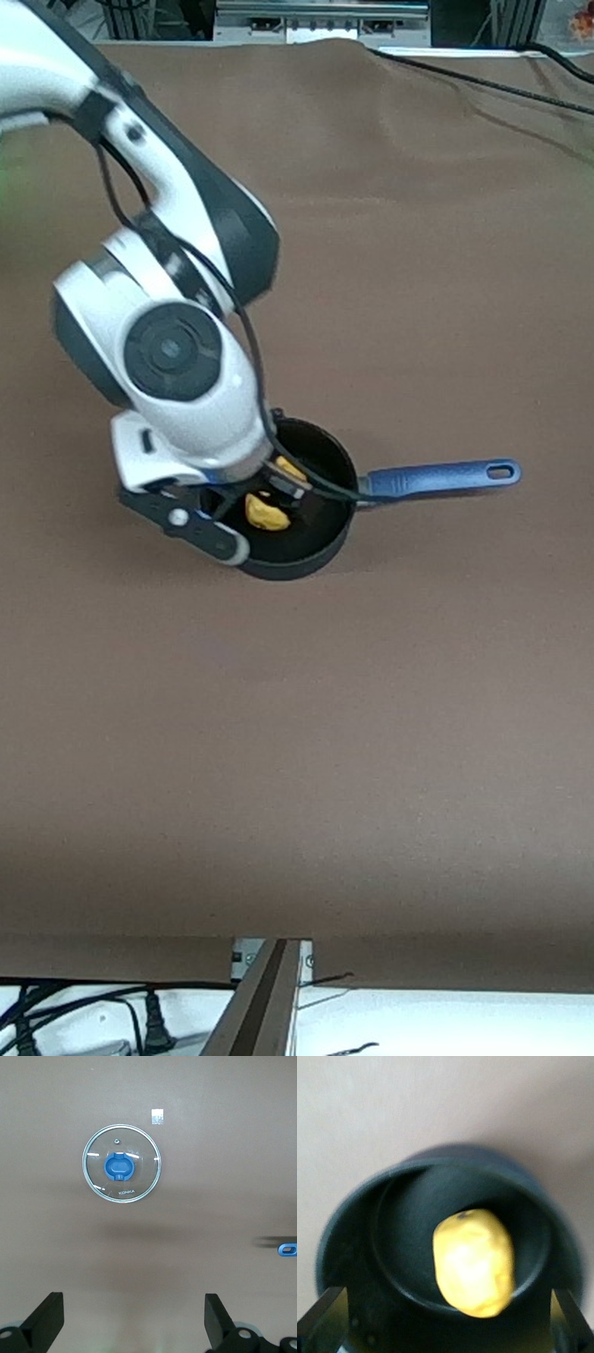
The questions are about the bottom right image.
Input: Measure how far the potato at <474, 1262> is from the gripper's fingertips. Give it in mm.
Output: 80
